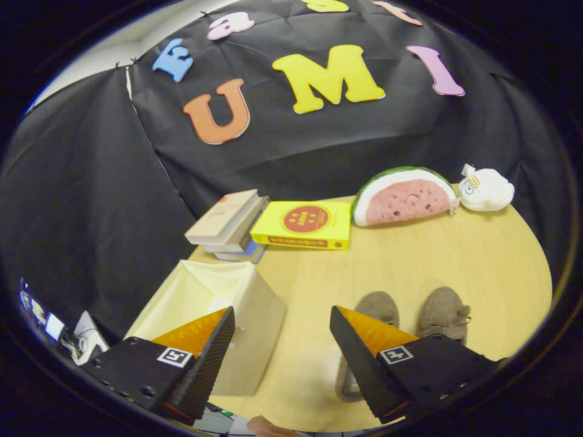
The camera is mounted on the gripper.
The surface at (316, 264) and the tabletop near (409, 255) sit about 9 in from each other.
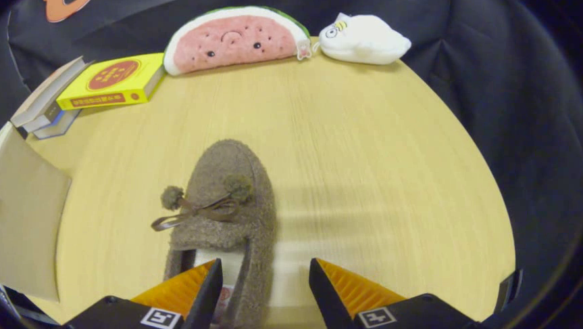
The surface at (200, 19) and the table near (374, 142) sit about 16 in from each other.
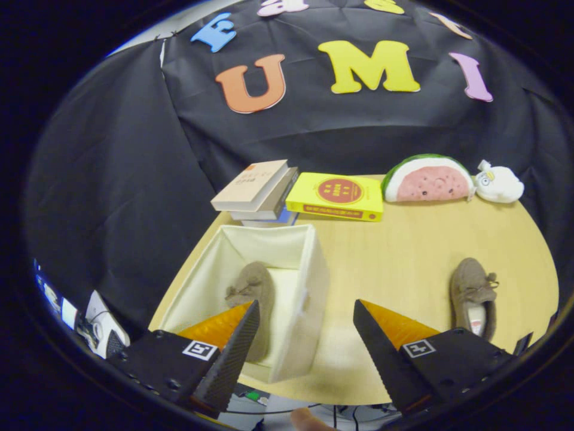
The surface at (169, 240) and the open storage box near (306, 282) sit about 37 in from each other.
